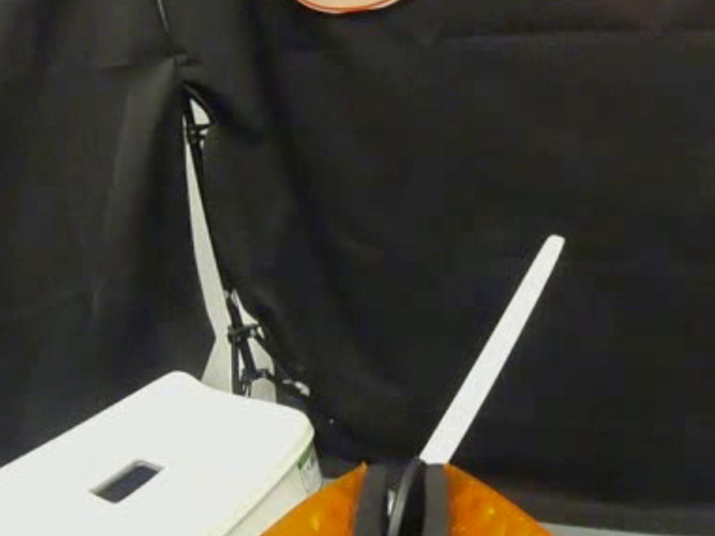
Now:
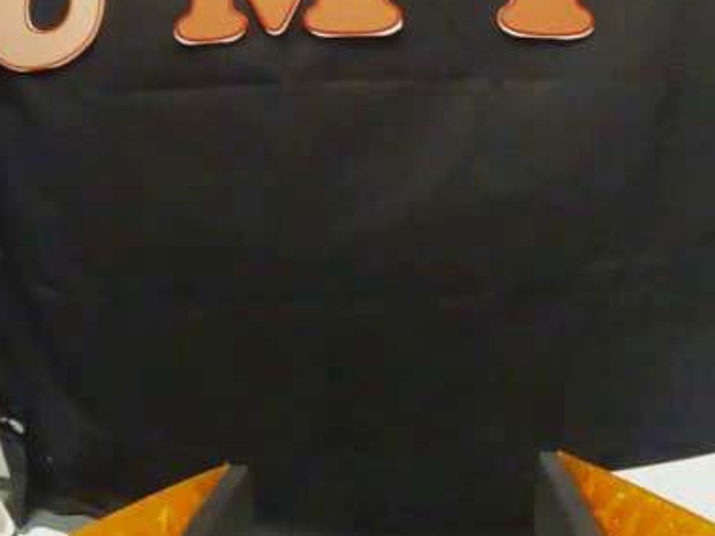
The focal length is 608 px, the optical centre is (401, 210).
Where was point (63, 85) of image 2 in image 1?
[388, 28]
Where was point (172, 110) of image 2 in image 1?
[528, 56]
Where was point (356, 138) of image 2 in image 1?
out of view
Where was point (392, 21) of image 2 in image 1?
out of view
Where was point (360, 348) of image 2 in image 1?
out of view
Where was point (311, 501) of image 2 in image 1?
[627, 469]
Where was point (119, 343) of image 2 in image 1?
[448, 305]
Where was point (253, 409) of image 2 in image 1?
[592, 375]
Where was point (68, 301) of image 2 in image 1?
[389, 261]
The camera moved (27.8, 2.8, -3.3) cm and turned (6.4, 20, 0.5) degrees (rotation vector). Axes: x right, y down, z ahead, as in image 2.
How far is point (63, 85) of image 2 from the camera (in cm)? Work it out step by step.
Same point in image 1: (388, 28)
Lens distortion: too large to triangulate
Depth ≈ 105.4 cm
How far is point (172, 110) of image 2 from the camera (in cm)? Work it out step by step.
Same point in image 1: (528, 56)
Lens distortion: too large to triangulate
Depth ≈ 103.2 cm
